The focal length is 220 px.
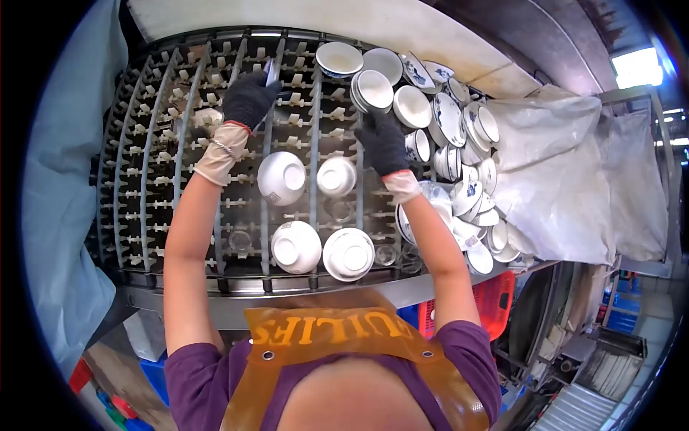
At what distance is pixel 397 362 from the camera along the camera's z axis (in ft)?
0.616

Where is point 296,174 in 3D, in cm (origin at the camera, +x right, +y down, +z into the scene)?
(-12.3, -7.6, 40.9)

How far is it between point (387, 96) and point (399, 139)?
0.159 m

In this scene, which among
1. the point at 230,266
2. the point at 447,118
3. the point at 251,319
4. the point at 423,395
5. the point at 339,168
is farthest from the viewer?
the point at 230,266

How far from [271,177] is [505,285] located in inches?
41.03

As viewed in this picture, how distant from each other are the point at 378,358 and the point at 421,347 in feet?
0.229

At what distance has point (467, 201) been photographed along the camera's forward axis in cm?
49.3

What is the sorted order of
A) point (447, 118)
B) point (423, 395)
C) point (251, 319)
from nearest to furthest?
point (423, 395) < point (251, 319) < point (447, 118)

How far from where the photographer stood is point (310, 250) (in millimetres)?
413

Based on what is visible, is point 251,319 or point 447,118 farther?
point 447,118

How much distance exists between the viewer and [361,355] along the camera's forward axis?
19.7cm

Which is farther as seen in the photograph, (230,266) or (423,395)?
(230,266)

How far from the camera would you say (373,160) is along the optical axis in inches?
15.37

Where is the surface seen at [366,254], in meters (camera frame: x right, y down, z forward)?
(0.013, 0.084, 0.445)

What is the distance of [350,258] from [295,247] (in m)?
0.110

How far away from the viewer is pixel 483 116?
53.1 cm

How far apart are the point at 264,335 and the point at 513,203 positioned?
68.4 cm

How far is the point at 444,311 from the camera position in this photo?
0.299 meters

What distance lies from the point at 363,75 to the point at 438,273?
440 mm

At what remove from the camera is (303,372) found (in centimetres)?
17.0

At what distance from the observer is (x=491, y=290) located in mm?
897

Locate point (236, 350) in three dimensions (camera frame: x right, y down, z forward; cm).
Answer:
(-14.5, 16.1, 19.2)

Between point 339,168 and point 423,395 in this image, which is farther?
point 339,168
